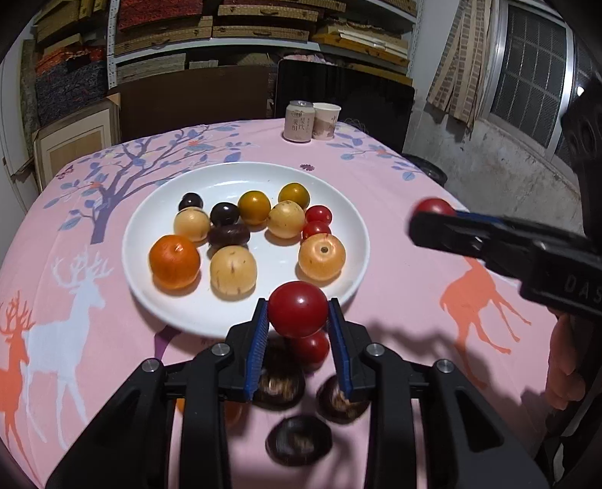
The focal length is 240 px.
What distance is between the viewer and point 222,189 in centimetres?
29.9

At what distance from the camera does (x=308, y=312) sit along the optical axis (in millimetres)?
107

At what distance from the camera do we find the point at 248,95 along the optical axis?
107.8 centimetres

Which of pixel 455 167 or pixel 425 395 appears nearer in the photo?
pixel 425 395

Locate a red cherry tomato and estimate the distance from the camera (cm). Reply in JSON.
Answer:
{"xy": [298, 317], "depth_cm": 10.6}

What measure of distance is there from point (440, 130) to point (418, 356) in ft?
5.492

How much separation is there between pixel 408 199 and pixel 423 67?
1.645 metres

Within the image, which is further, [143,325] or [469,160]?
[469,160]

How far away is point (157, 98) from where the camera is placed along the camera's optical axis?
87.3 centimetres

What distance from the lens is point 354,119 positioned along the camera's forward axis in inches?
51.45

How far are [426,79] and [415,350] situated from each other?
1.849 m

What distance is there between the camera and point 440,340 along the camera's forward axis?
7.60 inches

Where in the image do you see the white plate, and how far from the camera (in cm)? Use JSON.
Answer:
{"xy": [231, 180], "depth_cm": 31.0}

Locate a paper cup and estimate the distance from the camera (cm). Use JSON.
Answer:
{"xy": [326, 121], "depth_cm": 49.0}

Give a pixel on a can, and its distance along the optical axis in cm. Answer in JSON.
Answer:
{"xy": [298, 121], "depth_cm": 45.9}

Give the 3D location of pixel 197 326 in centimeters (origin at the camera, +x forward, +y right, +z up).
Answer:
(14.2, -7.1, -5.5)

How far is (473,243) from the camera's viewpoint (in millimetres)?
86

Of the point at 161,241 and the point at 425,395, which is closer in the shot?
the point at 425,395

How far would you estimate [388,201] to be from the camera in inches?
14.22

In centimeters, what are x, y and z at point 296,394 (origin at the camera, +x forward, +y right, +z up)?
(13.7, -0.2, -10.3)

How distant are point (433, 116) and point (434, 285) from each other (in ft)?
5.356
